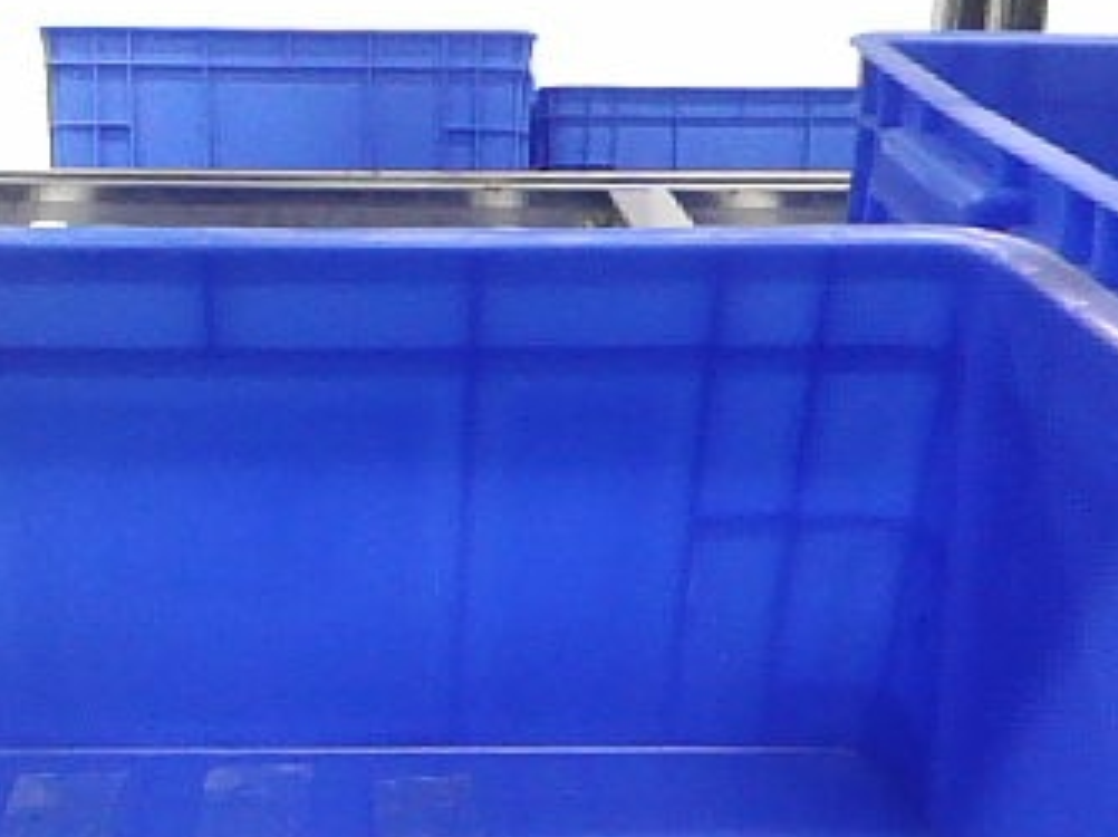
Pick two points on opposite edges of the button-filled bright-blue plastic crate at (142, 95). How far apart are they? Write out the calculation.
True size: about 41.1 cm
Opposite edges: (51, 97), (529, 101)
Size in pixels = sqrt((529 - 51)^2 + (101 - 97)^2) = 478 px
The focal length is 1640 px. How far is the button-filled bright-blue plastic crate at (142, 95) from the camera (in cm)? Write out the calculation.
Depth = focal length * true size / size in pixels = 1640 * 41.1 / 478 = 141.0 cm
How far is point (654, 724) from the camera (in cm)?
49.0
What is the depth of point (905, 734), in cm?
47.5
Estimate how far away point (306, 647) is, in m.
0.475
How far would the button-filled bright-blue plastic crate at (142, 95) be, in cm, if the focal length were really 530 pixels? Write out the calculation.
Depth = focal length * true size / size in pixels = 530 * 41.1 / 478 = 45.6 cm
